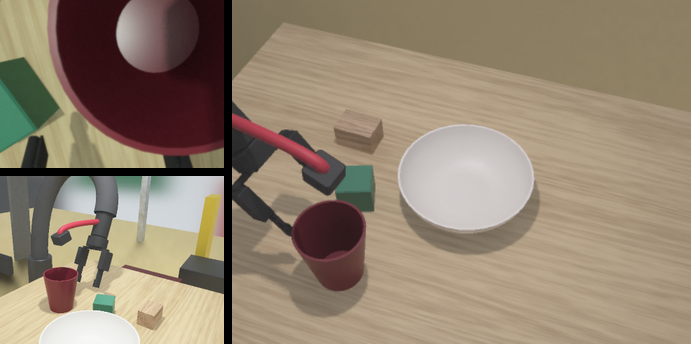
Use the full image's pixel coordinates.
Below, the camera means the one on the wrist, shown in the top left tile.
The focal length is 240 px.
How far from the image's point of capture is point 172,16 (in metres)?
0.165

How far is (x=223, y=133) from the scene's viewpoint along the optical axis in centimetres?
8.8

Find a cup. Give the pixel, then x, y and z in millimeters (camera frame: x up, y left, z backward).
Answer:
(188, 46), at (24, -50, -168)

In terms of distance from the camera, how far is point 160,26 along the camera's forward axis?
6.58 inches

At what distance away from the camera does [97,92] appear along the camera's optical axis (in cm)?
10.4

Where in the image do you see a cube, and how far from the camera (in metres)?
(0, 106), 0.143 metres

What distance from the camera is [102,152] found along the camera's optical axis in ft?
0.639
